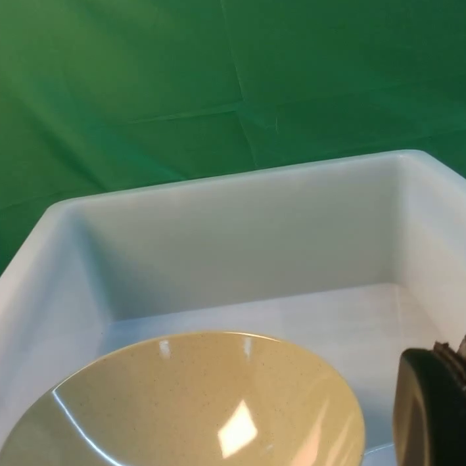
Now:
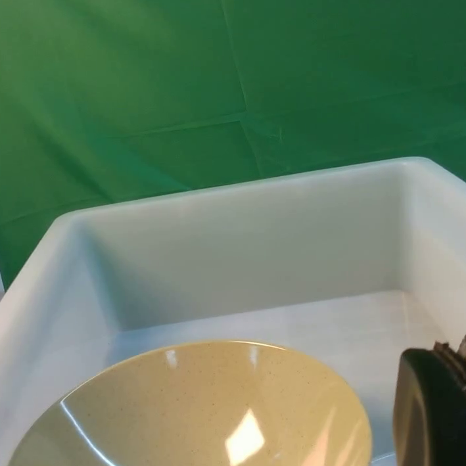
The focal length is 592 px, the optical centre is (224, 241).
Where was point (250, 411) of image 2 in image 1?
[242, 402]
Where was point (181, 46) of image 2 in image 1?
[177, 34]
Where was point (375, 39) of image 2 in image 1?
[373, 30]
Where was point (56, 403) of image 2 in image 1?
[48, 392]
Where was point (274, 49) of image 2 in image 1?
[271, 39]
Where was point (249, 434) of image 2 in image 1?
[242, 425]
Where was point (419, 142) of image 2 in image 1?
[414, 135]
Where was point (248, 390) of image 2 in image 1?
[241, 381]
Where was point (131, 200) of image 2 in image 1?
[125, 189]
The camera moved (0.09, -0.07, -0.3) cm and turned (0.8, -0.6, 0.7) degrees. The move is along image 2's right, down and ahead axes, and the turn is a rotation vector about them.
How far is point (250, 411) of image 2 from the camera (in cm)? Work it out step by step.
Same point in image 1: (242, 402)
Lens distortion: small
Corrected for the turn = (242, 402) rotated by (-0.8, 0.6, -0.7) degrees = (250, 411)
Parallax in x = 250 - 250 = 0 px, too small to triangulate
Estimated depth: about 44.4 cm
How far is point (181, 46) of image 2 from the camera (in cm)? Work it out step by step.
Same point in image 1: (177, 34)
Lens distortion: small
Corrected for the turn = (177, 34) rotated by (-0.8, 0.6, -0.7) degrees = (181, 44)
Parallax in y = 44 - 46 = -2 px, too small to triangulate
Estimated depth: about 64.3 cm
